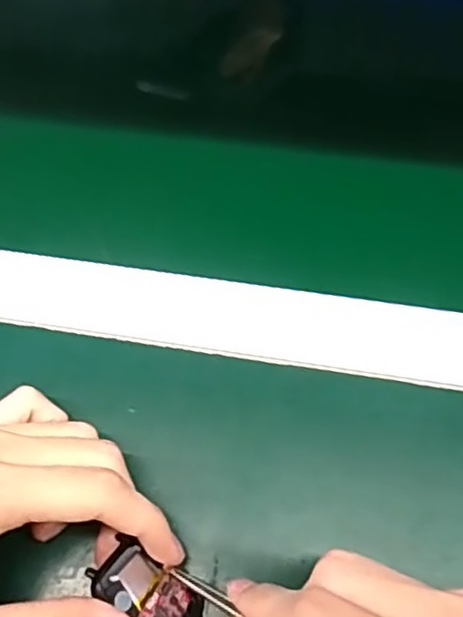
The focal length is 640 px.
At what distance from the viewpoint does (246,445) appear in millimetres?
296

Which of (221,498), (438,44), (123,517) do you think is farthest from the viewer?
(438,44)

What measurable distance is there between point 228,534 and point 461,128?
86.1 centimetres

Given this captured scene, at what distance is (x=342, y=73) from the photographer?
38.88 inches

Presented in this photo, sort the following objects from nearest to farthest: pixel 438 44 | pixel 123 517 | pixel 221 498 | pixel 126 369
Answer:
1. pixel 123 517
2. pixel 221 498
3. pixel 126 369
4. pixel 438 44

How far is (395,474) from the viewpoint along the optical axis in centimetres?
29.2

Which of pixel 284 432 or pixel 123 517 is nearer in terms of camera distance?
pixel 123 517

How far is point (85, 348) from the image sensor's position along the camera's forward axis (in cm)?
32.6

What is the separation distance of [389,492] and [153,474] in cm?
10.7

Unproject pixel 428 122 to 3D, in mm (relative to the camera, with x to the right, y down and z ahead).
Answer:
(298, -282, 994)

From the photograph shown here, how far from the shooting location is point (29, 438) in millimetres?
253

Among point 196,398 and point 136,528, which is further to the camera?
point 196,398

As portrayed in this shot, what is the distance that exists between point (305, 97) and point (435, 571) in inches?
34.70

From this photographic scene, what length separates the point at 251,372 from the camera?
1.028ft

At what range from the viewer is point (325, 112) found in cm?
103.7

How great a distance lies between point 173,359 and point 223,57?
71.8cm

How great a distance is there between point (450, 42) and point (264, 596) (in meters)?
0.90

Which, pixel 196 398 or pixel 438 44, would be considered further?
pixel 438 44

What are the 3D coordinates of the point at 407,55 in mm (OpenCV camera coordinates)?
(255, -368, 953)

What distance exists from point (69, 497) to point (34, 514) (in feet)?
0.04

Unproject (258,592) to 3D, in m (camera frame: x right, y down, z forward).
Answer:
(0.010, 0.108, 0.241)

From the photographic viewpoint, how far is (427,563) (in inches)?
10.82

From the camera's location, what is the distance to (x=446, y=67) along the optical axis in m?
0.95
